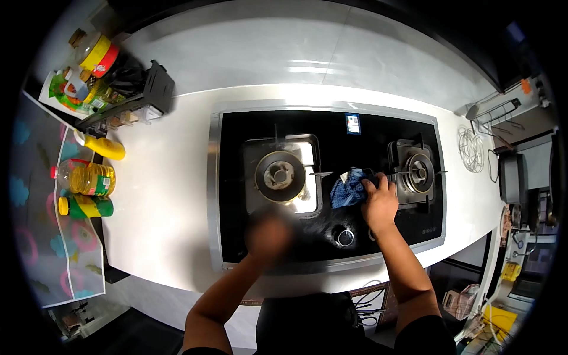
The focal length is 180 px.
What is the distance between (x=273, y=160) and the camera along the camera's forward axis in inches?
16.41

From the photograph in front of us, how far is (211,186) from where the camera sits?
1.484 ft

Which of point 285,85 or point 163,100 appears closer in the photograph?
point 163,100

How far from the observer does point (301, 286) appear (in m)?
0.457

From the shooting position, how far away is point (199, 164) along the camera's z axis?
45.6 cm

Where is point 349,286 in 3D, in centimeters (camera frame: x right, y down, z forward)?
(18.3, 31.5, 43.3)

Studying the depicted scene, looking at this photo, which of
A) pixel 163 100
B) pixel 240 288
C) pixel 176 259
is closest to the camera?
pixel 240 288

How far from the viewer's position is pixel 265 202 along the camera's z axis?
1.410 feet

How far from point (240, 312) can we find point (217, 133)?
1263 millimetres

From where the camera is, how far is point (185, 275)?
41.7cm

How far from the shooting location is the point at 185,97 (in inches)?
18.48

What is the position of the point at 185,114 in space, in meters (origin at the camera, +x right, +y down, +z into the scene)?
(-0.304, -0.188, 0.469)

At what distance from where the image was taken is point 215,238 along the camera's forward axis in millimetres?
430

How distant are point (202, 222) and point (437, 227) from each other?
754 mm

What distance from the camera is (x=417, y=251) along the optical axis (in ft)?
1.545

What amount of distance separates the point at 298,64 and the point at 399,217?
51.5cm

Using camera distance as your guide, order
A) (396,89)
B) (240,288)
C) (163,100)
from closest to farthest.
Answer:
(240,288), (163,100), (396,89)

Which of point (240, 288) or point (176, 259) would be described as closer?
point (240, 288)

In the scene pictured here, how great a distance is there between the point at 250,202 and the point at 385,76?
0.514 metres

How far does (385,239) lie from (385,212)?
58 mm

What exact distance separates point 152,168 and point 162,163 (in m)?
0.043

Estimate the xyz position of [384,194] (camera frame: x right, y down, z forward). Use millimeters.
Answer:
(214, 38, 352)
